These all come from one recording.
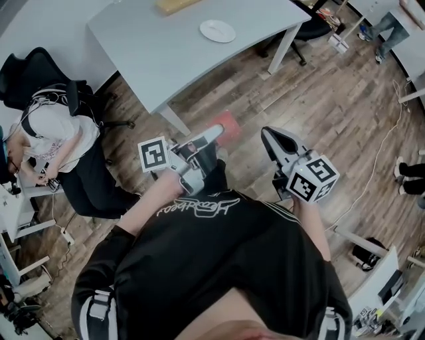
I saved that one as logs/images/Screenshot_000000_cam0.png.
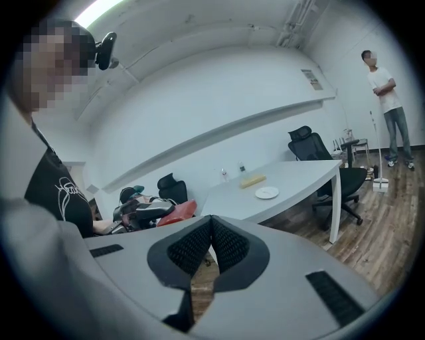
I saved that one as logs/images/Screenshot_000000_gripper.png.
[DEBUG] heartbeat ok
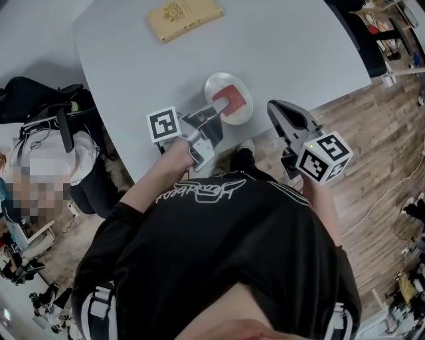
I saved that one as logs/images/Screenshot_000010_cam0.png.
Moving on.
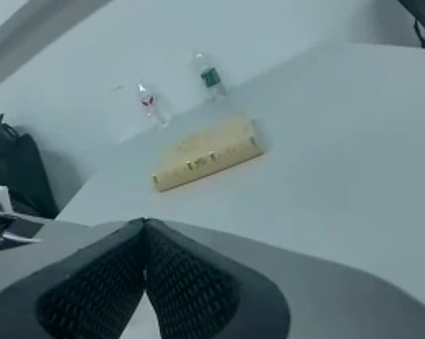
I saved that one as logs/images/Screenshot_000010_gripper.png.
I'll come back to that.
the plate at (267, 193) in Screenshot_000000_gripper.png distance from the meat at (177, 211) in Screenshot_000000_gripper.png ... 0.5 m.
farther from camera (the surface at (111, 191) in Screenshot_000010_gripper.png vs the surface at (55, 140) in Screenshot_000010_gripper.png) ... The surface at (55, 140) in Screenshot_000010_gripper.png.
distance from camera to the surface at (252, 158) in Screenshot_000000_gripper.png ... 1.4 m.
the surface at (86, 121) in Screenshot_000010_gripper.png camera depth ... 1.0 m.
